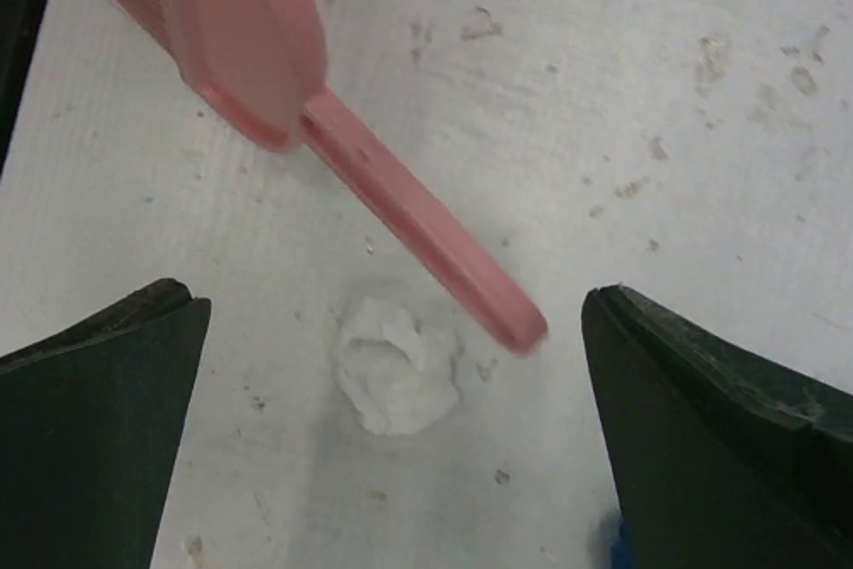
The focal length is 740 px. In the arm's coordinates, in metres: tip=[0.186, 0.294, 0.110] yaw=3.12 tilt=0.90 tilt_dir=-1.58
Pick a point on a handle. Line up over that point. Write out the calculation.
Handle: pixel (412, 213)
Going straight down, the gripper lands at: (396, 275)
Gap right in the picture ~ 0.005 m
Gap up in the picture ~ 0.019 m
Picture right, in the arm's axes = (cos(yaw), sin(yaw)) = (cos(3.12), sin(3.12)) = (-1.000, 0.022)
Picture up, in the arm's axes = (-sin(yaw), cos(yaw)) = (-0.022, -1.000)
Move = gap right * picture right + gap up * picture up = 0.005 * (-1.000, 0.022) + 0.019 * (-0.022, -1.000) = (-0.005, -0.019) m
Target = tip + move = (0.186, 0.294) + (-0.005, -0.019) = (0.181, 0.275) m
Length of the move = sqrt((-0.005)**2 + (-0.019)**2) = 0.01965 m
Lined up before the move (within 0.02 m)? 0.01965 < 0.02, so yes
